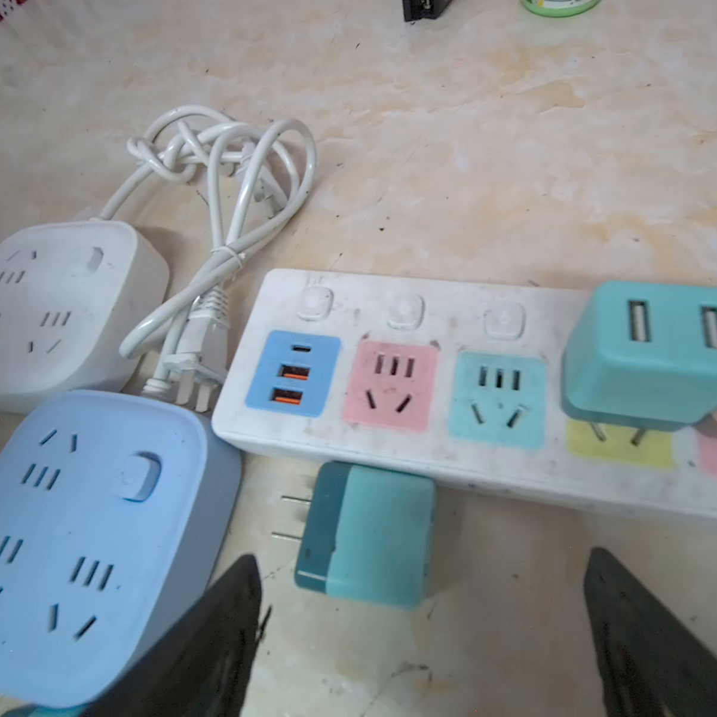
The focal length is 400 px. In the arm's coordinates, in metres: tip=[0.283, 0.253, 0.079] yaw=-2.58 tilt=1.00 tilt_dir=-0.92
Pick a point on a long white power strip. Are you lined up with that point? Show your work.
Long white power strip: pixel (396, 462)
Where the gripper would land, going straight down: (439, 585)
Gap right in the picture: about -0.012 m
Gap up in the picture: about 0.037 m
Picture right, in the arm's axes = (cos(yaw), sin(yaw)) = (cos(-2.58), sin(-2.58)) = (-0.846, -0.533)
Picture up, in the arm's axes = (-sin(yaw), cos(yaw)) = (0.533, -0.846)
Move = gap right * picture right + gap up * picture up = -0.012 * (-0.846, -0.533) + 0.037 * (0.533, -0.846) = (0.030, -0.025) m
Goal = tip + move = (0.283, 0.253) + (0.030, -0.025) = (0.313, 0.228) m
Distance to move = sqrt(0.030^2 + (-0.025)^2) = 0.039 m
Lined up (within 0.02 m)? 0.039 >= 0.02, so no
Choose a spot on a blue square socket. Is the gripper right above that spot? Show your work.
Blue square socket: pixel (78, 545)
Where the gripper would land, going straight down: (439, 585)
Gap right in the picture: about -0.131 m
Gap up in the picture: about 0.013 m
Picture right, in the arm's axes = (cos(yaw), sin(yaw)) = (cos(-2.58), sin(-2.58)) = (-0.846, -0.533)
Picture up, in the arm's axes = (-sin(yaw), cos(yaw)) = (0.533, -0.846)
Move = gap right * picture right + gap up * picture up = -0.131 * (-0.846, -0.533) + 0.013 * (0.533, -0.846) = (0.118, 0.059) m
Goal = tip + move = (0.283, 0.253) + (0.118, 0.059) = (0.401, 0.312) m
Distance to move = sqrt(0.118^2 + 0.059^2) = 0.132 m
Lined up (within 0.02 m)? 0.132 >= 0.02, so no
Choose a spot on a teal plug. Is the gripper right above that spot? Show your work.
Teal plug: pixel (365, 533)
Where the gripper would land, going straight down: (439, 585)
Gap right in the picture: about -0.024 m
Gap up in the picture: about 0.015 m
Picture right, in the arm's axes = (cos(yaw), sin(yaw)) = (cos(-2.58), sin(-2.58)) = (-0.846, -0.533)
Picture up, in the arm's axes = (-sin(yaw), cos(yaw)) = (0.533, -0.846)
Move = gap right * picture right + gap up * picture up = -0.024 * (-0.846, -0.533) + 0.015 * (0.533, -0.846) = (0.028, 0.000) m
Goal = tip + move = (0.283, 0.253) + (0.028, 0.000) = (0.311, 0.253) m
Distance to move = sqrt(0.028^2 + 0.000^2) = 0.028 m
Lined up (within 0.02 m)? 0.028 >= 0.02, so no
